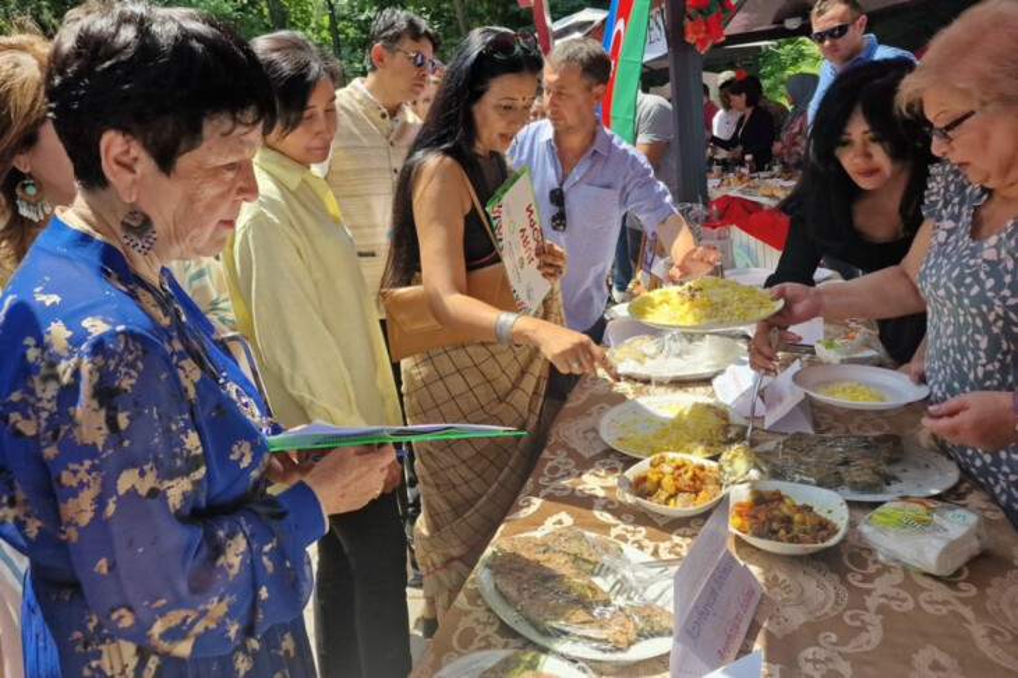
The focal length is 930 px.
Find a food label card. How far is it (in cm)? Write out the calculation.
Location: (519, 239)
Endpoints: (512, 176), (530, 314)
Apparent size = sqrt((530 - 512)^2 + (314 - 176)^2) = 139 px
Actual size: about 28.1 cm
Depth = focal length * actual size / apparent size = 930 * 28.1 / 139 = 188.0 cm
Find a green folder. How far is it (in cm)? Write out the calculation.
Location: (378, 435)
Endpoints: (269, 438), (526, 433)
Apparent size = sqrt((526 - 269)^2 + (438 - 433)^2) = 257 px
Actual size: about 30.6 cm
Depth = focal length * actual size / apparent size = 930 * 30.6 / 257 = 110.7 cm
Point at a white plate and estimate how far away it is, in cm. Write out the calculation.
Location: (908, 475)
Endpoints: (755, 448), (960, 473)
Apparent size = sqrt((960 - 755)^2 + (473 - 448)^2) = 207 px
Actual size: about 33.6 cm
Depth = focal length * actual size / apparent size = 930 * 33.6 / 207 = 151.0 cm
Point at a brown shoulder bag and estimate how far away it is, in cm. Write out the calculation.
Location: (417, 310)
Endpoints: (389, 349), (497, 250)
Apparent size = sqrt((497 - 389)^2 + (349 - 250)^2) = 147 px
Actual size: about 29.6 cm
Depth = focal length * actual size / apparent size = 930 * 29.6 / 147 = 187.3 cm
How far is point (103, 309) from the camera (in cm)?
101.8
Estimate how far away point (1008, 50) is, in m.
1.458
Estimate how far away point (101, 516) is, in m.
0.998
